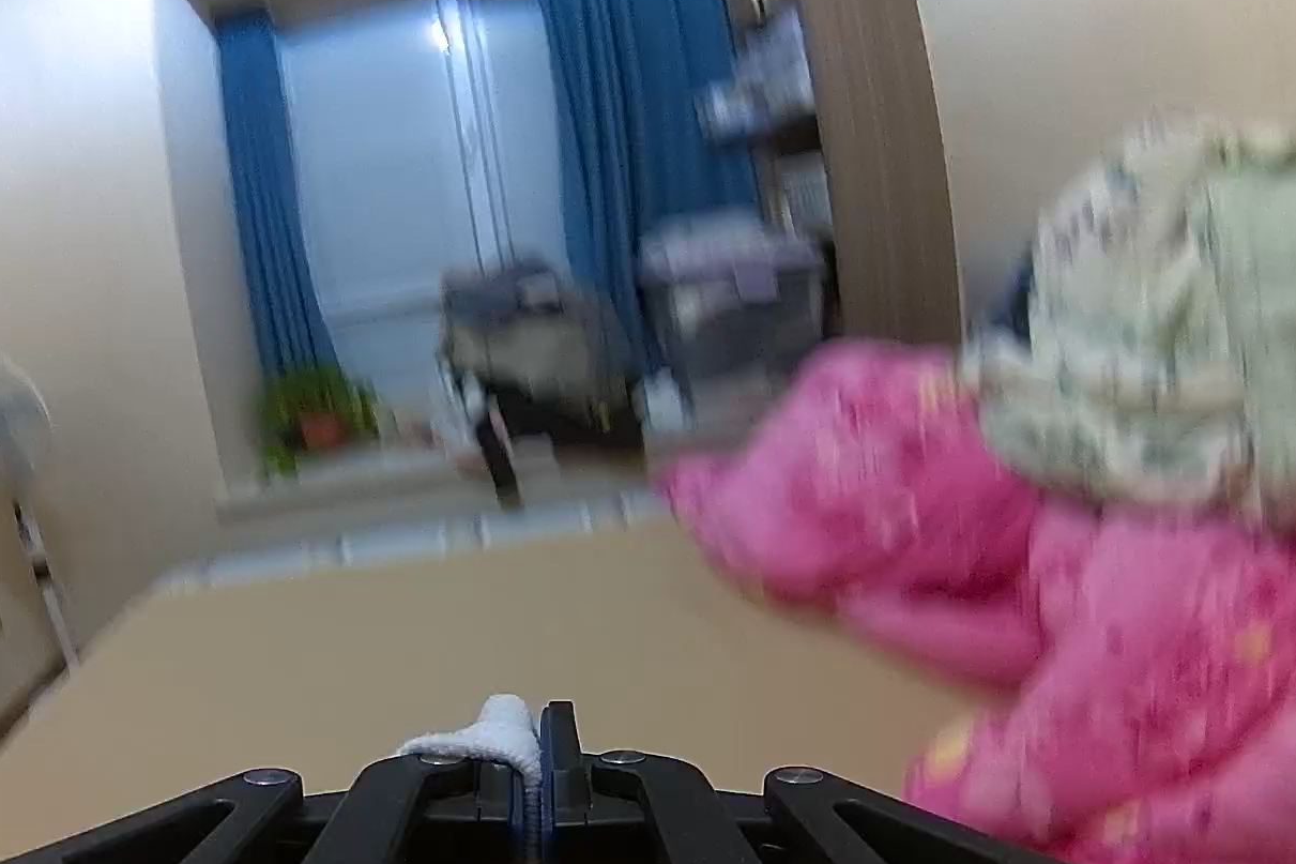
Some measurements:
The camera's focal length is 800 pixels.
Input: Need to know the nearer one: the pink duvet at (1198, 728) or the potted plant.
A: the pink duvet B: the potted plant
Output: A: the pink duvet
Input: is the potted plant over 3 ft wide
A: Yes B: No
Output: B: No
